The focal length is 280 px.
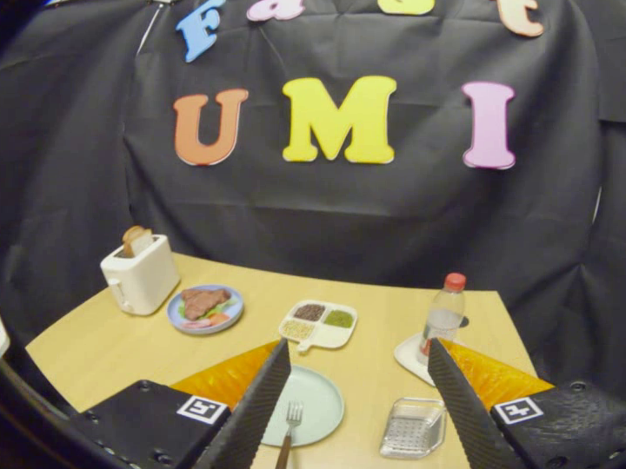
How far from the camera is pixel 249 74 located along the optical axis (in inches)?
28.84

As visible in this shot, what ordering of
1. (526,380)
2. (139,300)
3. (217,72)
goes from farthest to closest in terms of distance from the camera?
(217,72) → (139,300) → (526,380)

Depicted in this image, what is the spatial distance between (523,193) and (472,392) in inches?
31.79

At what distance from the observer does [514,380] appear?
7.8 centimetres

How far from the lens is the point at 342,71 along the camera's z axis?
665 mm

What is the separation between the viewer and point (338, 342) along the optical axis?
1.742ft

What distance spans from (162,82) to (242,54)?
14.71 inches

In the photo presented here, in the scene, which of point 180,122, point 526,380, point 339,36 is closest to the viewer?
point 526,380

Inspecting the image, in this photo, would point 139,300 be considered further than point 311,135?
No

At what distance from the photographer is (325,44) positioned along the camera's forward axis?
25.37 inches

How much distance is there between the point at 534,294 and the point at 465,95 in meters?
0.785

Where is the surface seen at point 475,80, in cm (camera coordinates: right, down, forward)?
(42.9, -49.7, 56.7)

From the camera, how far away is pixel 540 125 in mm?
549

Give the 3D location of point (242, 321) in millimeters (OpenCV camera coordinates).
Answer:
(-175, 234, 619)

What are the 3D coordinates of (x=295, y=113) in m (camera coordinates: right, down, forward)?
(-0.066, -0.398, 0.744)

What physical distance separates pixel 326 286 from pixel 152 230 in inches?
30.09

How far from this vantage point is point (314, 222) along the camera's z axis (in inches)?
33.26

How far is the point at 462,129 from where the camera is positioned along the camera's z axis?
0.634 m

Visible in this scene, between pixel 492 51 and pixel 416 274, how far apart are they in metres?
0.840

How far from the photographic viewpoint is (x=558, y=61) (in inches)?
16.69

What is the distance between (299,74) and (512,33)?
0.694 m

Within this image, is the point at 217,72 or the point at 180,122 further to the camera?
the point at 180,122

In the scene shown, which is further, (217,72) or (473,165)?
(217,72)
